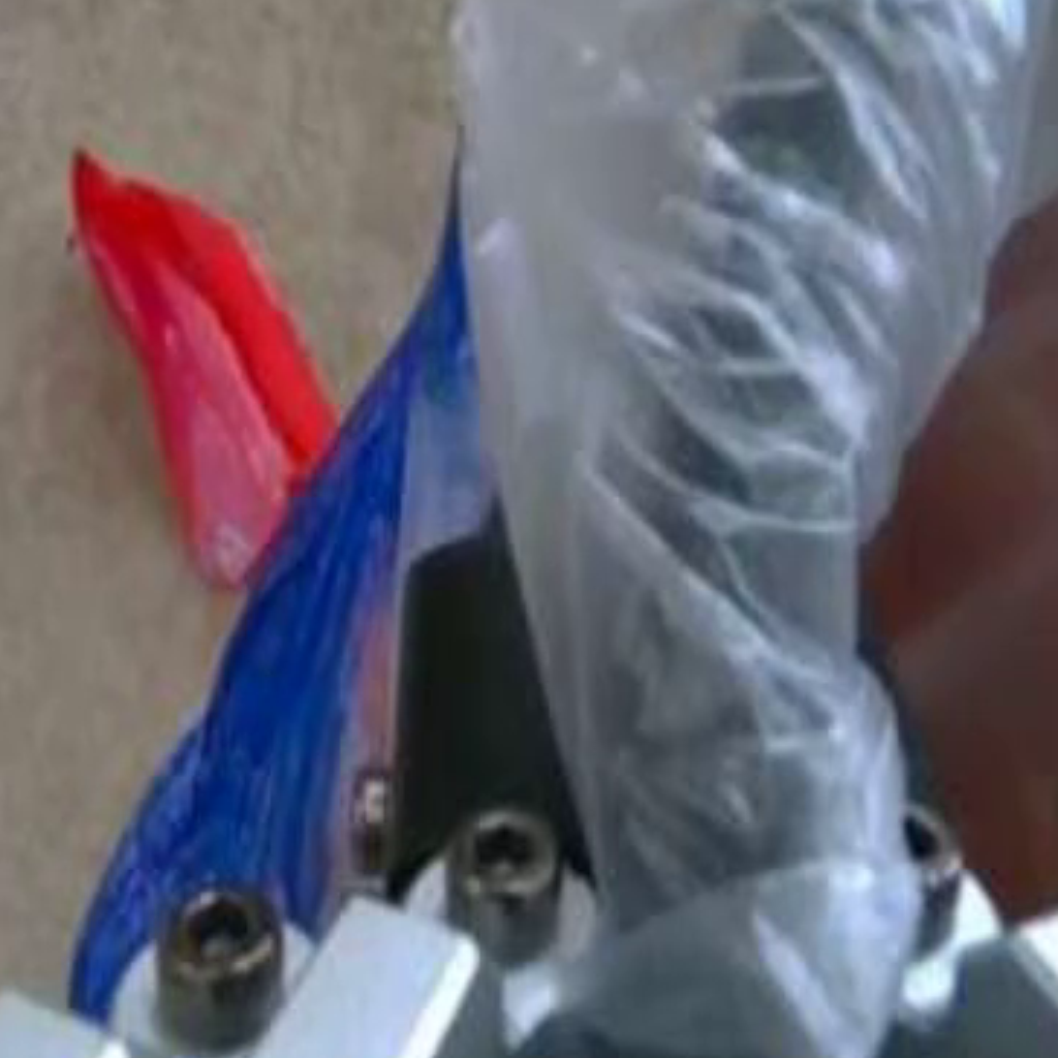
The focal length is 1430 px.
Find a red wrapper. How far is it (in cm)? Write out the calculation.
Pixel: (202, 361)
Edge pixels: (141, 376), (291, 321)
Span in the image = √((291 - 141)² + (376 - 321)²) = 160 px
Actual span ≈ 5.4 cm
Depth = focal length · actual span / span in the image = 1430 · 5.4 / 160 = 48.3 cm
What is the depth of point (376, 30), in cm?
62.7
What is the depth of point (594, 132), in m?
0.097
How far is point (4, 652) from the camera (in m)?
0.453
